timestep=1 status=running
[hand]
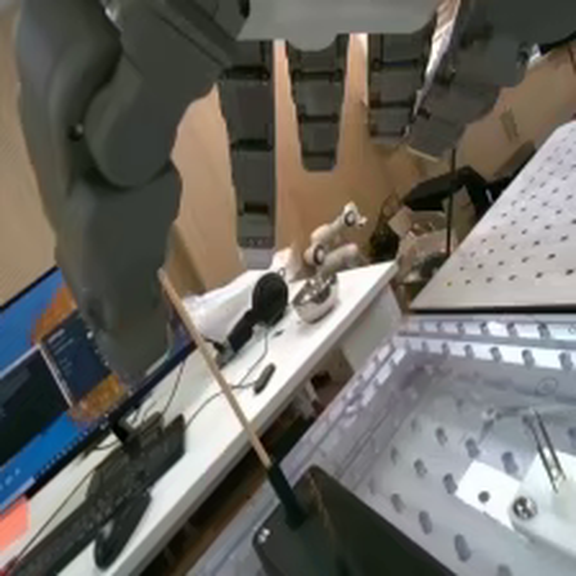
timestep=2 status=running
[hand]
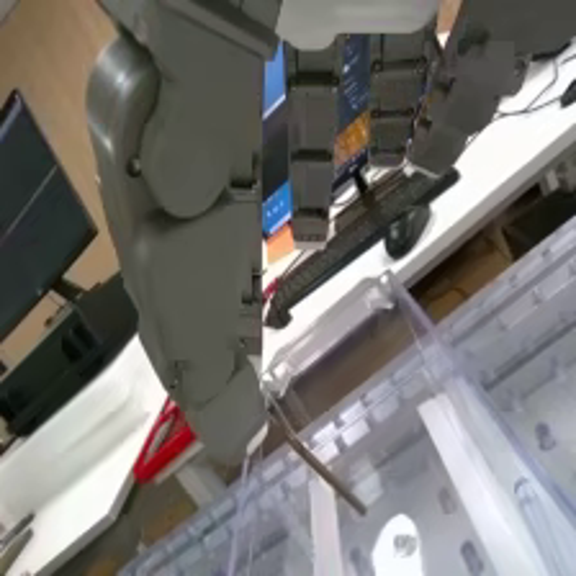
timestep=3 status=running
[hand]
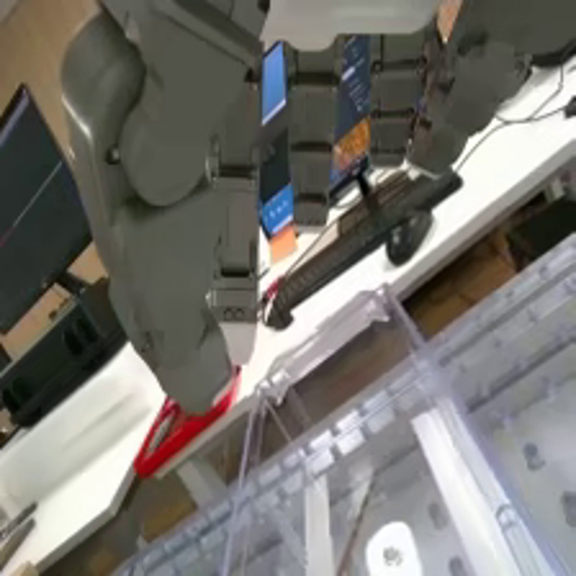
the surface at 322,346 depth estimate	246 millimetres
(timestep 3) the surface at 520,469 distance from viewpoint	163 millimetres
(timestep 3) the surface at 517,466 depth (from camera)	164 millimetres
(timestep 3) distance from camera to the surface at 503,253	1632 millimetres
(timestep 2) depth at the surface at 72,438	941 millimetres
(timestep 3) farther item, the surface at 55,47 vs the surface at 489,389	The surface at 55,47
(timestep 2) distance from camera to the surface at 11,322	1089 millimetres
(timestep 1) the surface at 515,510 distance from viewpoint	175 millimetres
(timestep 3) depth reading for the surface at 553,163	511 millimetres
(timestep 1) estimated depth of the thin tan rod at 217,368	250 millimetres
